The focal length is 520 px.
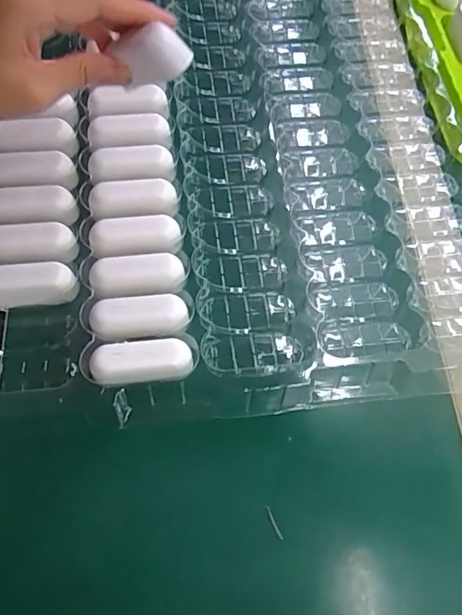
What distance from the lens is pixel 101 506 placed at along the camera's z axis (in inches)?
12.93

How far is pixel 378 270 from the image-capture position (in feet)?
1.28

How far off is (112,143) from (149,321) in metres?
0.15

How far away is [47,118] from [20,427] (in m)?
0.23

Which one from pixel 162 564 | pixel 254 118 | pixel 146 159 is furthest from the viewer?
pixel 254 118

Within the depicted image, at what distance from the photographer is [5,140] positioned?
380 millimetres

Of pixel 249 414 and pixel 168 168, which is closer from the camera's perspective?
pixel 249 414

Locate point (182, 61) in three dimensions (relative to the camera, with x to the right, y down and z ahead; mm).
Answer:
(-28, -141, 289)

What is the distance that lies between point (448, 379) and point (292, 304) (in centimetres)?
11.5

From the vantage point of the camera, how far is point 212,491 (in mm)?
336

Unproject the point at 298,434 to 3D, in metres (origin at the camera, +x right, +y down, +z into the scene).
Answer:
(0.044, 0.082, 0.346)

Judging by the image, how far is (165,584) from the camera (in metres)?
0.32

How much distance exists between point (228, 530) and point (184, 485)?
0.126 feet

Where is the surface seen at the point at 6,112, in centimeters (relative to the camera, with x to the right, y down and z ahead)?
(-12.7, -11.1, 28.7)

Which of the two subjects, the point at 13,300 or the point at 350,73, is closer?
the point at 13,300

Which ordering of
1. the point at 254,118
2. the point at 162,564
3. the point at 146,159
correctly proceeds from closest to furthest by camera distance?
the point at 162,564
the point at 146,159
the point at 254,118

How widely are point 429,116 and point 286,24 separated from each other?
0.537ft

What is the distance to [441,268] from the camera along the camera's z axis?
1.288 ft

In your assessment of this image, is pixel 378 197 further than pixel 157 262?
Yes

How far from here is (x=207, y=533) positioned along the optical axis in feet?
1.08

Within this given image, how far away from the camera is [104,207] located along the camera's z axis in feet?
1.21

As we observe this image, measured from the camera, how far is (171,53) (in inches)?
11.24
